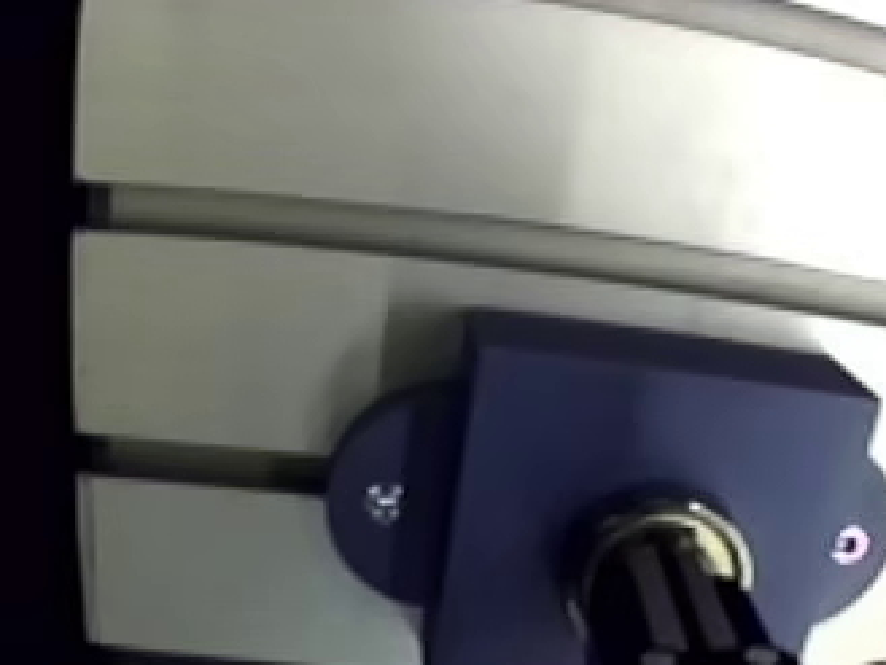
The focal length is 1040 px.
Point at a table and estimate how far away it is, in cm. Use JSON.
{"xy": [418, 138], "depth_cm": 17.5}
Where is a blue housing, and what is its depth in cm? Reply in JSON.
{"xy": [515, 472], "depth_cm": 17.7}
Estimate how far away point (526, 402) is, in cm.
17.2
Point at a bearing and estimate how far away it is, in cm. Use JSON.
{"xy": [714, 534], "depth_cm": 17.6}
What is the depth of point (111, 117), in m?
0.167
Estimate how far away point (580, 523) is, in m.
0.181
